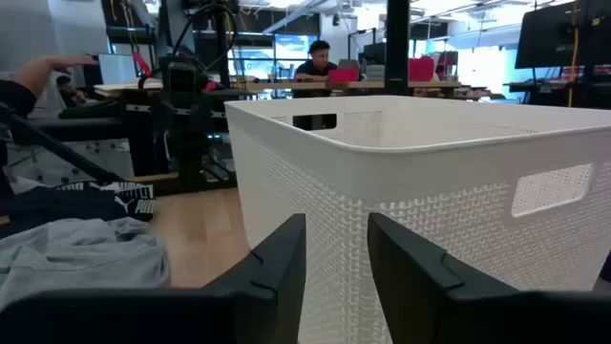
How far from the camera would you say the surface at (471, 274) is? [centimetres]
6cm.

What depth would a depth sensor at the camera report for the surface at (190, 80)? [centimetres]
58cm.

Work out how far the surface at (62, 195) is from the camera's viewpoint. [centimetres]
58cm.

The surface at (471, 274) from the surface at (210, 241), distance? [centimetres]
50cm.

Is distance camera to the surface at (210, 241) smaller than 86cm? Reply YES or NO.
YES.

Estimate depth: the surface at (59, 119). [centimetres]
101cm.

